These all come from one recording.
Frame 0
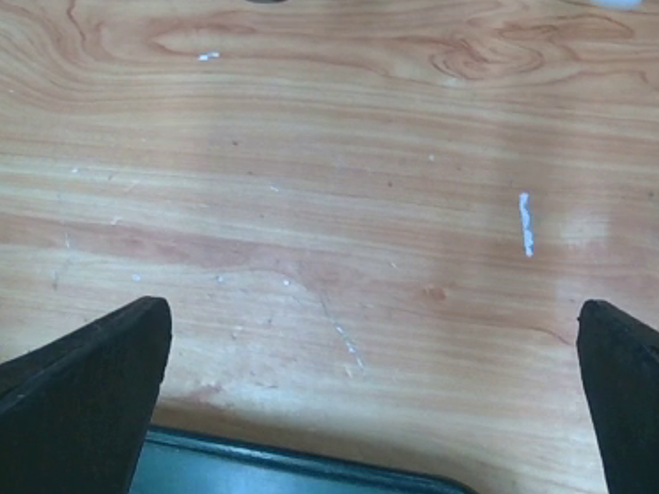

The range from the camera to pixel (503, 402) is 27.9 centimetres.
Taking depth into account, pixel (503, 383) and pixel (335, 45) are 15.9 centimetres apart.
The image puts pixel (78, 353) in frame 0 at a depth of 11.6 centimetres.
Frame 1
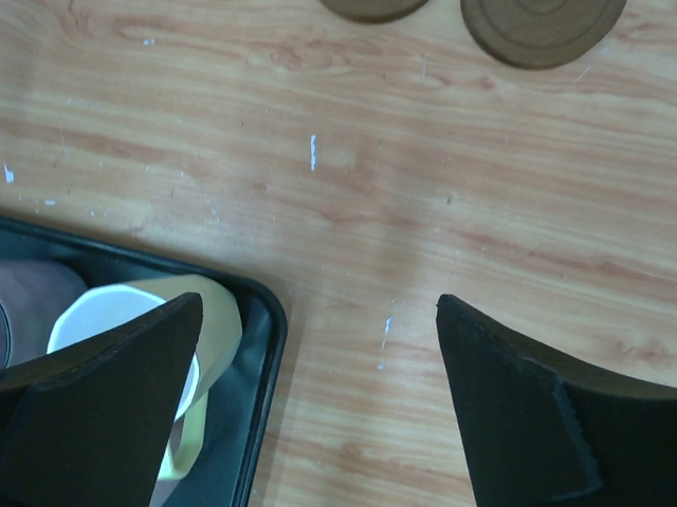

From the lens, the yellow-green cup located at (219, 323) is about 25.7 centimetres away.
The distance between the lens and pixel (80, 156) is 32.8 centimetres.
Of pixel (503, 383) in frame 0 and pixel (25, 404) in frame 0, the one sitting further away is pixel (503, 383) in frame 0.
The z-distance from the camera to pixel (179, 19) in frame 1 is 31.4 centimetres.
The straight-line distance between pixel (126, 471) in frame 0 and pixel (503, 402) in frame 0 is 18.3 centimetres.
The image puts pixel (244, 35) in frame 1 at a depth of 31.0 centimetres.
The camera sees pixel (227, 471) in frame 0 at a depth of 30.5 centimetres.
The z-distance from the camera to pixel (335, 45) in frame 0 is 29.5 centimetres.
